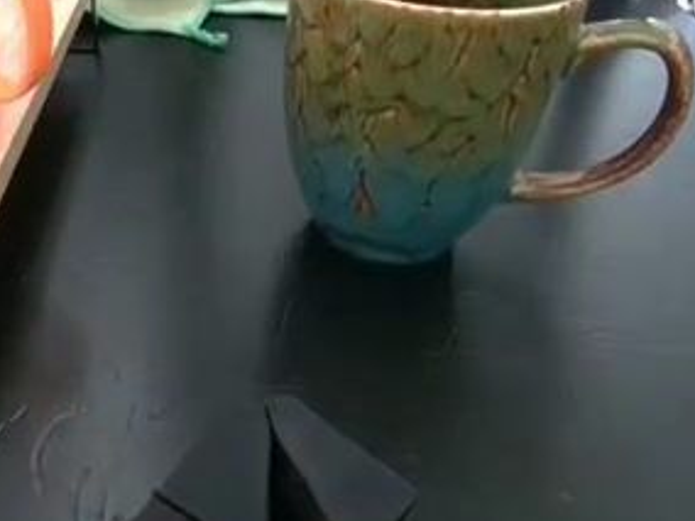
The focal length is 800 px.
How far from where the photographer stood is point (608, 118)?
1.507ft

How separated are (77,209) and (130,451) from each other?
0.137 metres

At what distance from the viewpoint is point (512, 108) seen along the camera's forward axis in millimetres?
283

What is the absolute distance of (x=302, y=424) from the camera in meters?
0.095

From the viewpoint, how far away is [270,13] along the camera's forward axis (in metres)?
0.530

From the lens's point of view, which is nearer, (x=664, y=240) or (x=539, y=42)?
(x=539, y=42)

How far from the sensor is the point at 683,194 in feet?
1.324

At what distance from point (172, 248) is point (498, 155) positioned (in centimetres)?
12.9

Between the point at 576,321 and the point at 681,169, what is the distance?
0.141 m

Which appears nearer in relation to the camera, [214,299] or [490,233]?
[214,299]

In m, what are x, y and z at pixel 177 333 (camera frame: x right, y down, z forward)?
(-0.062, 0.027, 0.281)

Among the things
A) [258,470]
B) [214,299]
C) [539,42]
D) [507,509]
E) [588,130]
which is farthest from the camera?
[588,130]

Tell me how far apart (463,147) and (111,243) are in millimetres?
143

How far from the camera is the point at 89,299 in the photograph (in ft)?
0.948

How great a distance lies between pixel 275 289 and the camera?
0.309m

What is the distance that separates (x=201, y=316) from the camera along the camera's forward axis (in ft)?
0.953

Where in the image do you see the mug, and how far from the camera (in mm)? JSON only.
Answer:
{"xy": [444, 84], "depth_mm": 271}

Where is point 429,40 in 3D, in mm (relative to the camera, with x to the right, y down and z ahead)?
(24, -69, 262)
